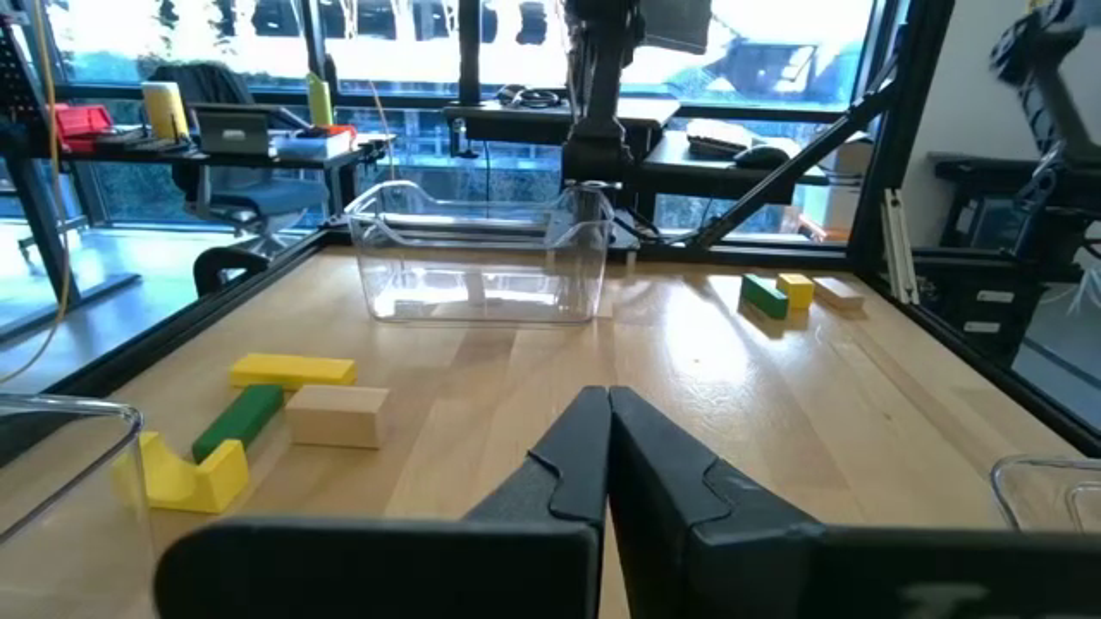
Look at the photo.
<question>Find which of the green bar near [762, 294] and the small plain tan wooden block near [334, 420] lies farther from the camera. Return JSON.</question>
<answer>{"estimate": "green bar"}</answer>
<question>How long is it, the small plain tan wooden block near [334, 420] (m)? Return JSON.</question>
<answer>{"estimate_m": 0.06}</answer>
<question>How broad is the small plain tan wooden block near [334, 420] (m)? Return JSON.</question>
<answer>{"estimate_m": 0.04}</answer>
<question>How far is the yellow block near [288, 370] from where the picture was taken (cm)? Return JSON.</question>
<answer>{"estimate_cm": 44}</answer>
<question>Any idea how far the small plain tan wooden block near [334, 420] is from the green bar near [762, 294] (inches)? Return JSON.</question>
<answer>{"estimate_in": 18}</answer>
